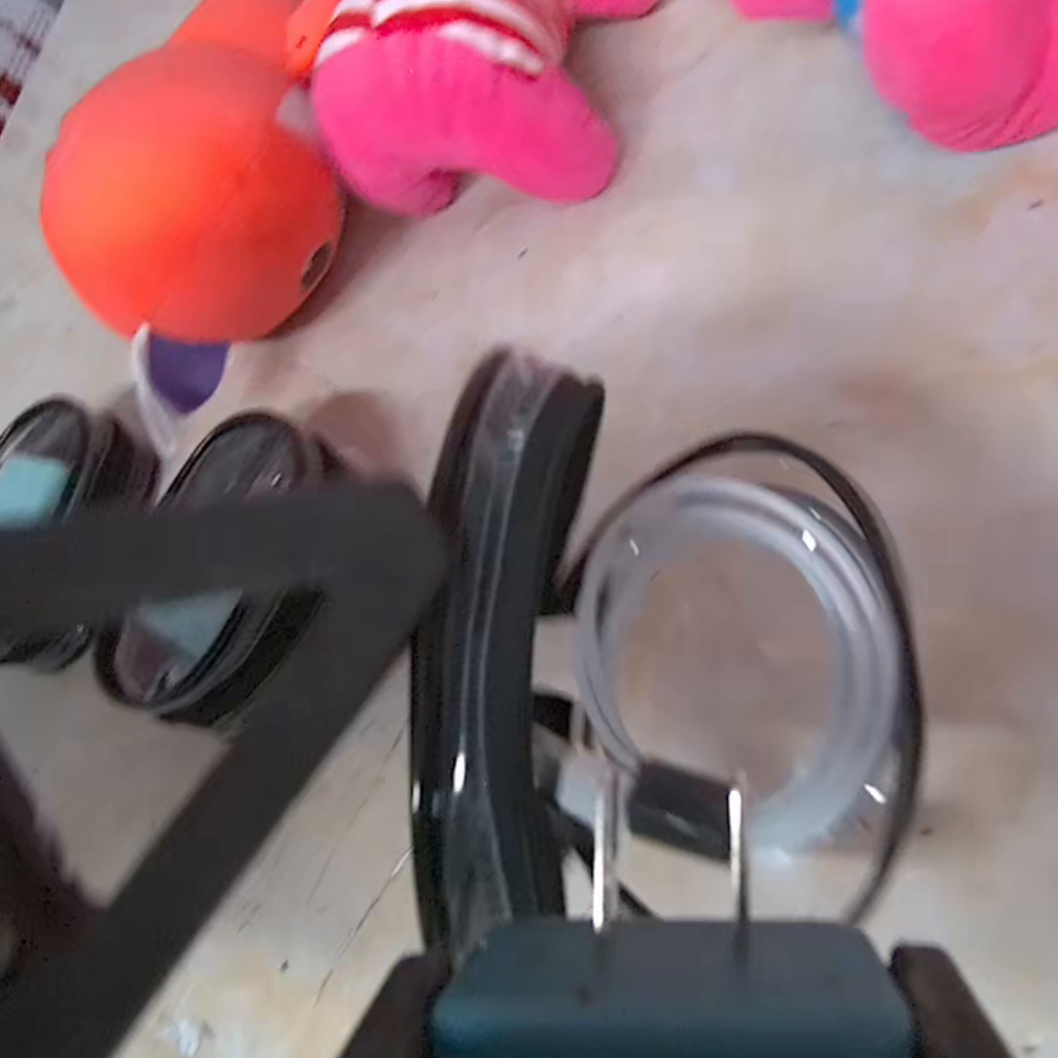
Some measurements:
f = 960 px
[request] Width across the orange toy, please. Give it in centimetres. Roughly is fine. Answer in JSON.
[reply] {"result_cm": 10}
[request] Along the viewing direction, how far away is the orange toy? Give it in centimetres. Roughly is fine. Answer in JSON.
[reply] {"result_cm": 33}
